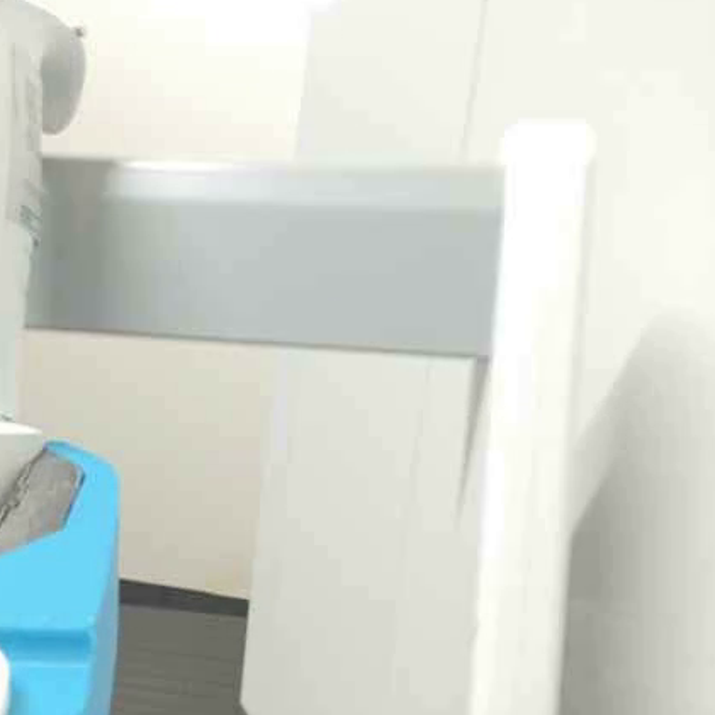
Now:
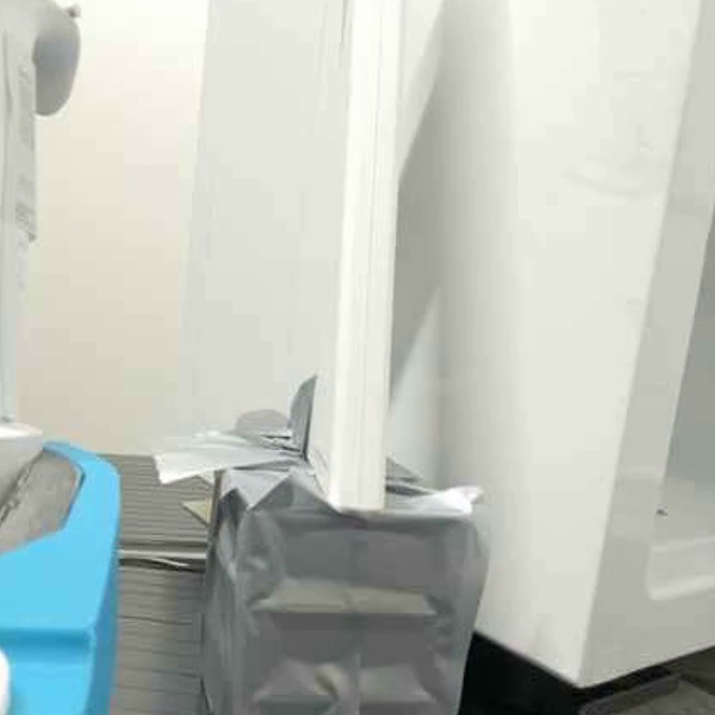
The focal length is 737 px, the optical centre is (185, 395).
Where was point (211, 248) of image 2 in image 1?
[289, 487]
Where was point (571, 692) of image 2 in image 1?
out of view
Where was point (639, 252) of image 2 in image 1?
out of view
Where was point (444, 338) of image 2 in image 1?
out of view
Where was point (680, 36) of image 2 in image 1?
out of view
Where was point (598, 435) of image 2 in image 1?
out of view
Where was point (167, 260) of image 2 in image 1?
hidden
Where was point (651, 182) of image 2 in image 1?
out of view
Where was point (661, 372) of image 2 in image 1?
out of view
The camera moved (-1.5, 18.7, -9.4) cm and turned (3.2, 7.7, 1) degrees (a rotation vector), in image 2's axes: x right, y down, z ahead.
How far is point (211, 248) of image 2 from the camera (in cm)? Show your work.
In image 1: (289, 487)
Lens distortion: small
Corrected for the turn = (289, 487) rotated by (-3.2, -7.7, -1) degrees = (192, 527)
Shift in y = 527 − 248 = 279 px
Pixels from centre = 527 − 395 = 132 px
Depth = (focal length × move down − pixels from centre × move ahead) ÷ shift = (737 × 18.7 − 132 × (-9.4)) ÷ 279 = (13781.9 − (-1240.8)) ÷ 279 = 15022.7 ÷ 279 = 53.8 cm
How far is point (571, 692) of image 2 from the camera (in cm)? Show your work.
In image 1: out of view, so can't triangulate
Depth by eye ≈ 34.0 cm
